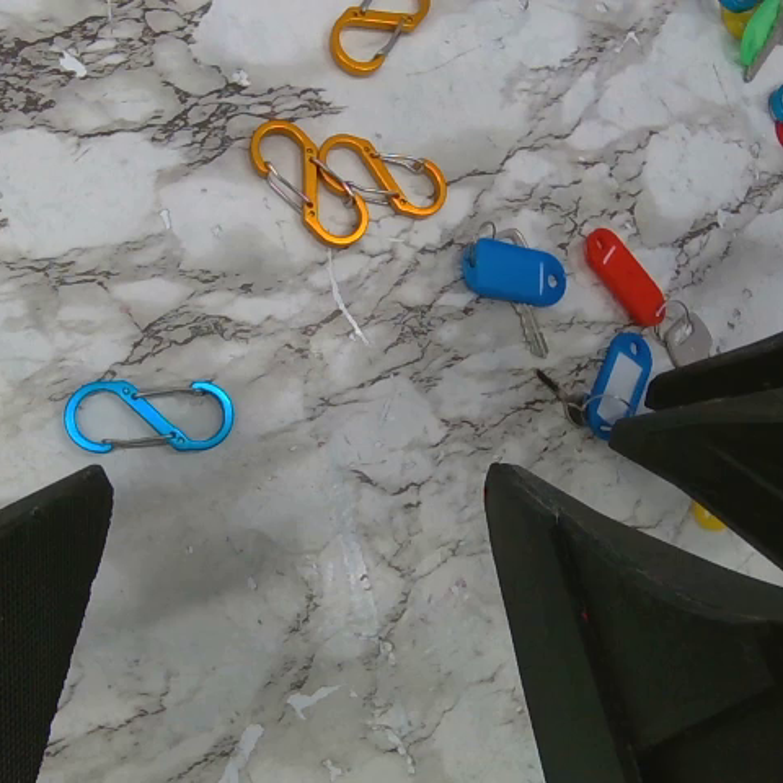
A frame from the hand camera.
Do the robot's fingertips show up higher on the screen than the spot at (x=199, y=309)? no
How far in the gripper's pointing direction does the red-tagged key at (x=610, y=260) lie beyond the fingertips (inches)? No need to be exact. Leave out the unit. 5
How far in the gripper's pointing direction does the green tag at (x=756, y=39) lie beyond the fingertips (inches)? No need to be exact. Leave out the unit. 9
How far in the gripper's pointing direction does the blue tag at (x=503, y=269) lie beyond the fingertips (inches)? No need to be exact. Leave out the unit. 4
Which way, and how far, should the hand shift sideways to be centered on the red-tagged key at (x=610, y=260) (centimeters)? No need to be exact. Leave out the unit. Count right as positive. 12
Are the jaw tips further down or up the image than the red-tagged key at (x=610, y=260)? down
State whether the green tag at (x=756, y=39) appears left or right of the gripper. right
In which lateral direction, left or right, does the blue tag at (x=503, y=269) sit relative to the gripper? right
